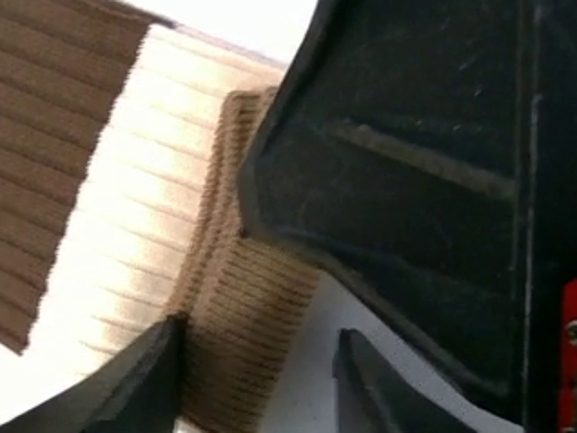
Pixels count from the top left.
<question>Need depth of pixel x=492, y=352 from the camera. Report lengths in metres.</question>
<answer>0.079</answer>
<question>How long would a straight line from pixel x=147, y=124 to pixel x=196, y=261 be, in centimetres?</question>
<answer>3.2</answer>
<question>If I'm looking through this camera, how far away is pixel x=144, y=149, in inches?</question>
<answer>6.1</answer>
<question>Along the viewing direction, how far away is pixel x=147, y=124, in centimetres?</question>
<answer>15.4</answer>
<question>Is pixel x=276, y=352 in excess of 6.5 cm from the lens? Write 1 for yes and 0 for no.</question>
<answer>1</answer>
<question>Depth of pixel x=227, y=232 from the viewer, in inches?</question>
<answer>5.6</answer>
